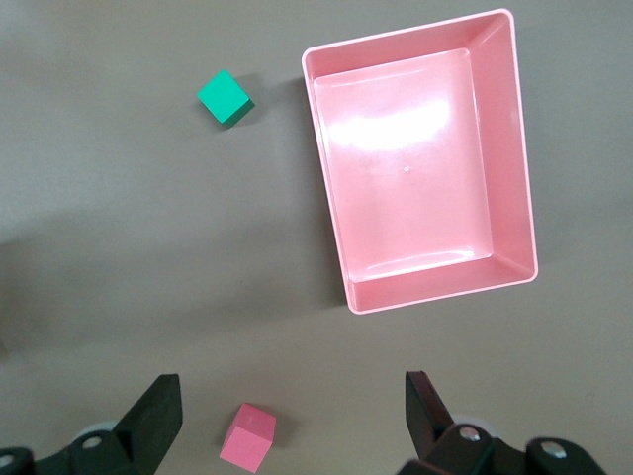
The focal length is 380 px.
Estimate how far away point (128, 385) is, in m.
0.604
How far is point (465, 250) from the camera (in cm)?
56.8
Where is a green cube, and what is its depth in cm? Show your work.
Pixel: (223, 96)
Edges: (211, 112), (239, 86)
Span in pixels = sqrt((239 - 211)^2 + (112 - 86)^2) = 38 px
Real span: about 4.9 cm
Distance = focal length * real span / span in pixels = 380 * 4.9 / 38 = 49.0 cm
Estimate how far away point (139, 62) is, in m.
0.519
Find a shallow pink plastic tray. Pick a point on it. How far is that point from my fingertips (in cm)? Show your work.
Where the fingertips would meet: at (293, 378), depth: about 16.4 cm
Shallow pink plastic tray: at (416, 106), depth: about 53.0 cm
Forward = object depth - fingertip depth = 53.0 - 16.4 = 36.6 cm
Right of the fingertips: about 14.7 cm
Down from the fingertips: about -24.4 cm
Total distance = sqrt(forward^2 + right^2 + down^2) = sqrt(36.6^2 + 14.7^2 + (-24.4)^2) = 46.4 cm
